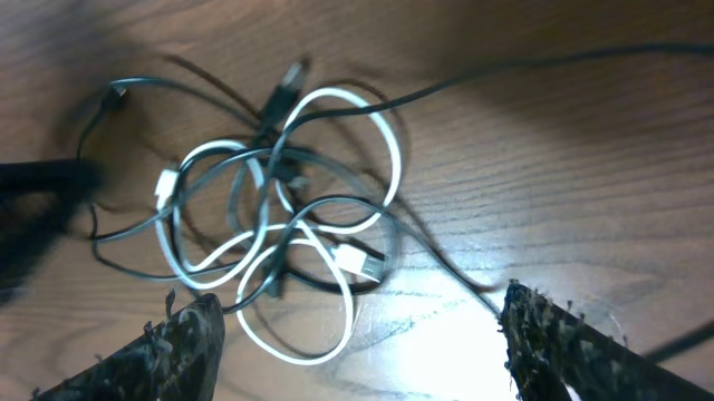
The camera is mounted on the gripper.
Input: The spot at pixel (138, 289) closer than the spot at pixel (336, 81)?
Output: no
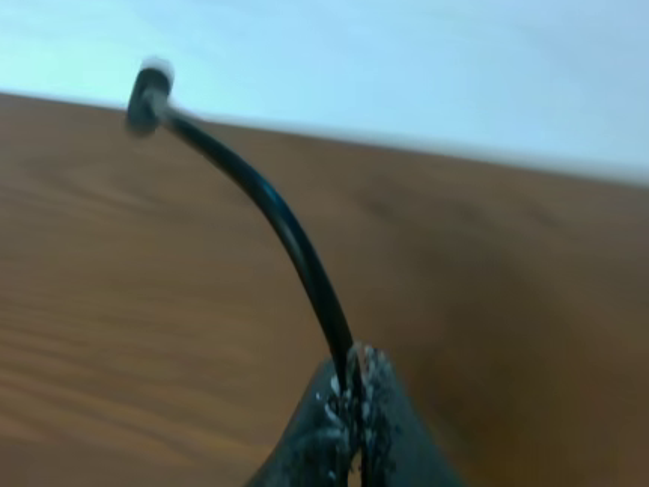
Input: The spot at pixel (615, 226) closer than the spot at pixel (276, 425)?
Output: no
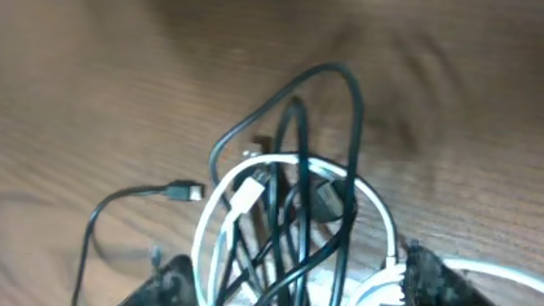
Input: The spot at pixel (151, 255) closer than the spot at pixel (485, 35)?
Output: no
